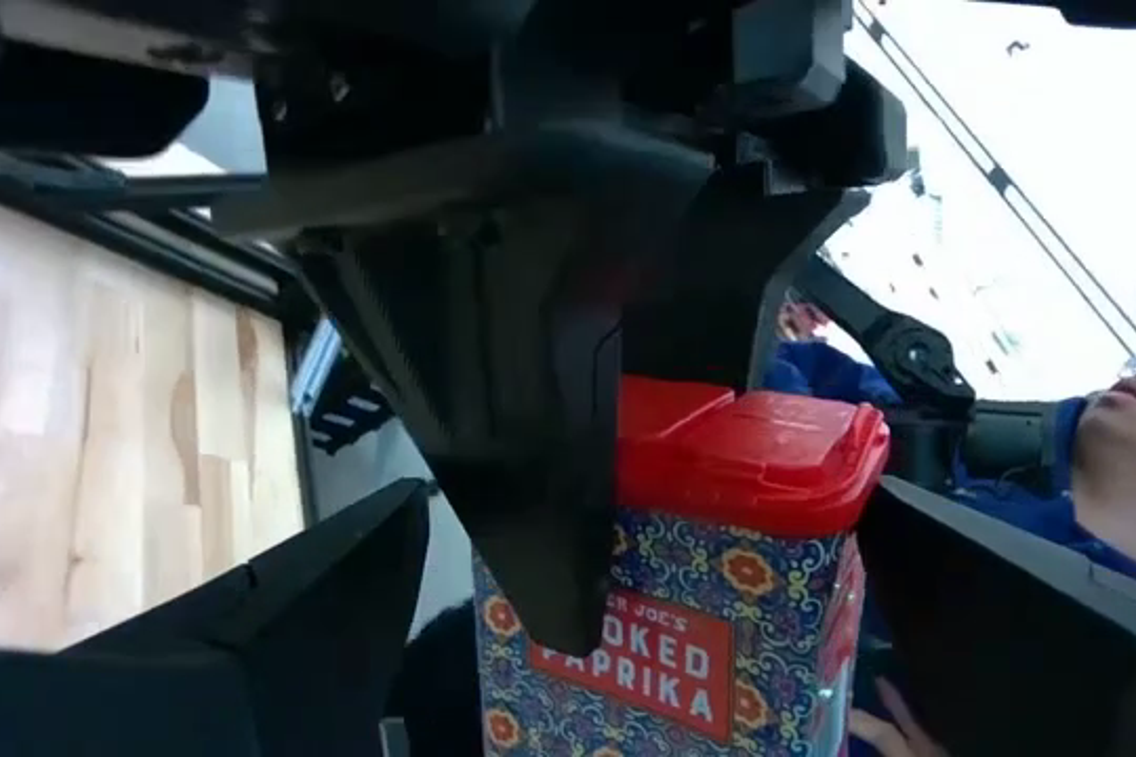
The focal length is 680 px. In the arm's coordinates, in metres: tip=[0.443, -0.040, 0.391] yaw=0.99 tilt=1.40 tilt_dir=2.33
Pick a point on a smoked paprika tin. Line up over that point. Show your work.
Smoked paprika tin: pixel (710, 579)
Spot straight below the gripper: (641, 503)
Gap right in the image ≈ 0.007 m
Gap up in the image ≈ -0.014 m
Image right, in the arm's axes = (cos(yaw), sin(yaw)) = (cos(0.99), sin(0.99)) = (0.549, 0.836)
Image up, in the arm's axes = (-sin(yaw), cos(yaw)) = (-0.836, 0.549)
Move = gap right · image right + gap up · image up = 0.007 · (0.549, 0.836) + (-0.014) · (-0.836, 0.549) = (0.016, -0.002) m
New position = tip + move = (0.443, -0.040) + (0.016, -0.002) = (0.459, -0.042) m
Distance to move = √(0.016² + (-0.002)²) = 0.016 m
Lined up before the move (within 0.02 m)? 0.016 < 0.02, so yes
